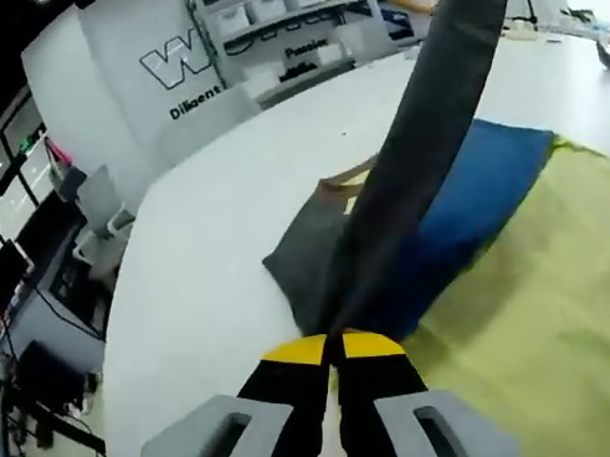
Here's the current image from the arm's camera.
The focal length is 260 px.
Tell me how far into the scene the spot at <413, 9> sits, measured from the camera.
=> about 100.1 cm
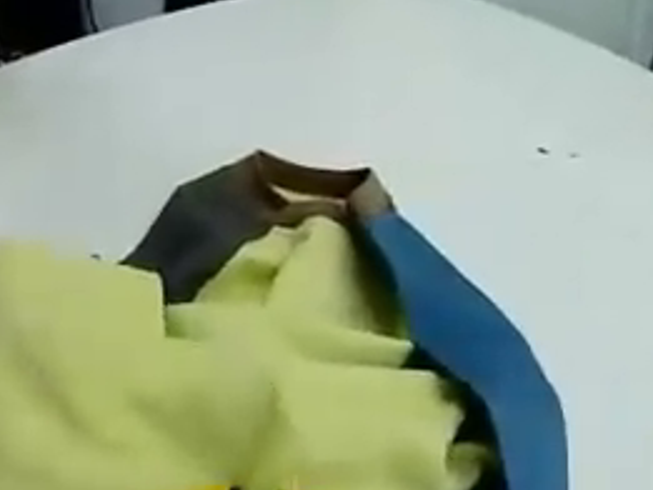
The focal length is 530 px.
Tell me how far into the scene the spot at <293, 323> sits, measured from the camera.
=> about 21.4 cm
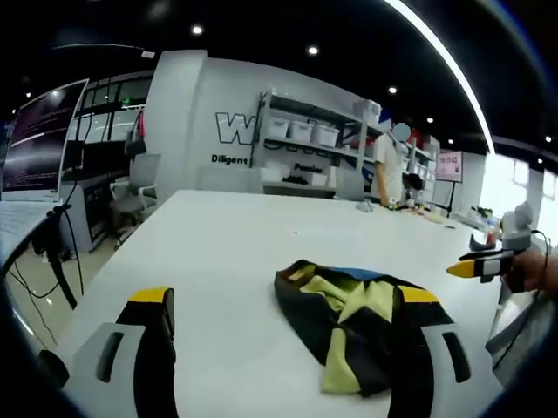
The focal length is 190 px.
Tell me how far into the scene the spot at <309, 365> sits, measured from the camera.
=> about 15.2 cm
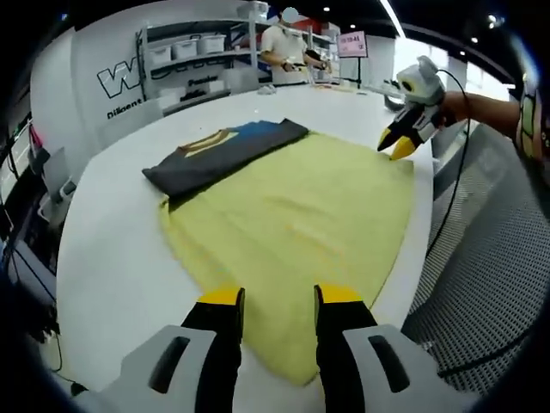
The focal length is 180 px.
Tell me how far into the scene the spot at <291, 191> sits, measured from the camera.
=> about 22.9 cm
